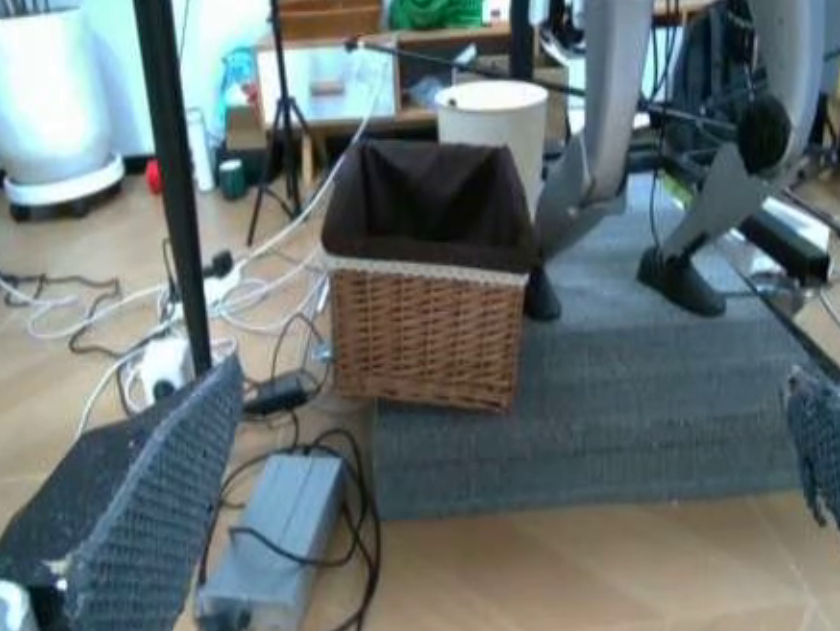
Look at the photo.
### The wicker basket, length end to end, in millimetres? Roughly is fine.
287 mm.

